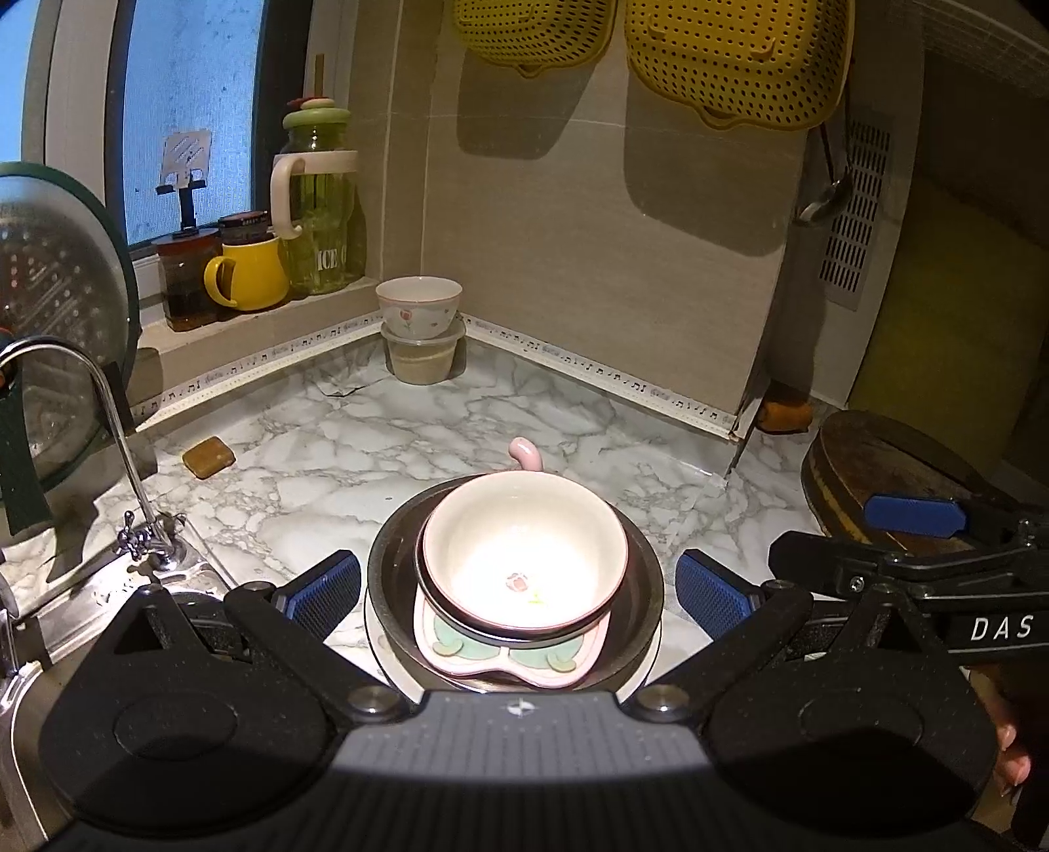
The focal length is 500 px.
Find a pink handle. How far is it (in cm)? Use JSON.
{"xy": [522, 451], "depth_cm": 34.9}
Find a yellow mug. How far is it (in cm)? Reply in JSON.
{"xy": [256, 276], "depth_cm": 48.9}
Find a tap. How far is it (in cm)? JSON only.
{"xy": [151, 542], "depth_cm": 34.3}
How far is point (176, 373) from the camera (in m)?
0.441
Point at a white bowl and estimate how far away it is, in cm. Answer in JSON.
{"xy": [420, 306], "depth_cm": 57.1}
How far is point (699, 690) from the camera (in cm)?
6.1
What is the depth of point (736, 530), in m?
0.468
